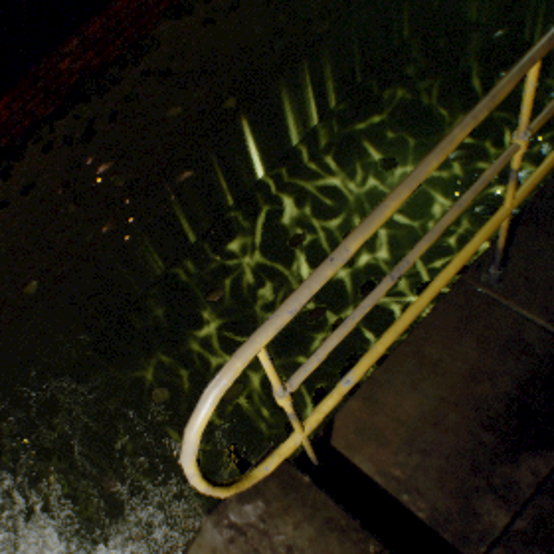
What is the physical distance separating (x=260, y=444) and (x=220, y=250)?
2869mm

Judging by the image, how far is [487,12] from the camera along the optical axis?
1010cm

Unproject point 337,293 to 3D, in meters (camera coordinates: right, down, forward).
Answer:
(0.84, 0.29, 9.14)

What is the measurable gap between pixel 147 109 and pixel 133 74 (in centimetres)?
47

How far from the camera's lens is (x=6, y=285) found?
7.06 meters

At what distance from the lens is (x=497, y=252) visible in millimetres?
2909

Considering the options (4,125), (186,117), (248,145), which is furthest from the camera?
(248,145)

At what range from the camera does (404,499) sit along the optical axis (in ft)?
8.64

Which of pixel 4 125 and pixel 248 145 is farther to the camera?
pixel 248 145

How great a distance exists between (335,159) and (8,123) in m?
5.11

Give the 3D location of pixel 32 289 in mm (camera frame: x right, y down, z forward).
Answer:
(-2076, 129, 5255)

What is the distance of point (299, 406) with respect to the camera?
834 cm

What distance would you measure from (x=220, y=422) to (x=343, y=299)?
8.06ft

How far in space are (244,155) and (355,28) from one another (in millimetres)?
2419

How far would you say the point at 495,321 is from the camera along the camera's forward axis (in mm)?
3003

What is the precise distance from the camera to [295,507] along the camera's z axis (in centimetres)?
243

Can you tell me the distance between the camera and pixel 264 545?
2371mm

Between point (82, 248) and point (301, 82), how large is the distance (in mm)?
3877

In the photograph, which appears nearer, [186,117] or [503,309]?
[503,309]

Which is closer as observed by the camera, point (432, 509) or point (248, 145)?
point (432, 509)

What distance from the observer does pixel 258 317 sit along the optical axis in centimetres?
901

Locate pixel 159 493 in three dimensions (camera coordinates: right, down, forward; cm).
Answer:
(-157, 288, 802)

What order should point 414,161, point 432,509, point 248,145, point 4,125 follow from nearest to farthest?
point 432,509
point 4,125
point 248,145
point 414,161
